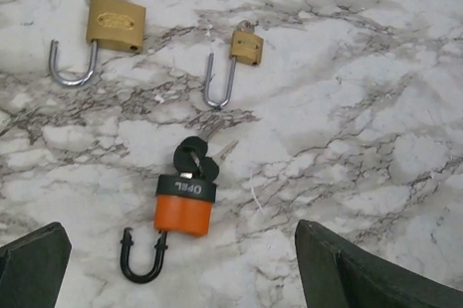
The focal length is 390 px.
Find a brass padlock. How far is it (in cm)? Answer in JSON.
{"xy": [115, 20], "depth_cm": 33.0}
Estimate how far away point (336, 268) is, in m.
0.107
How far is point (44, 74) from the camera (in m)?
0.320
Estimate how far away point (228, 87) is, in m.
0.352
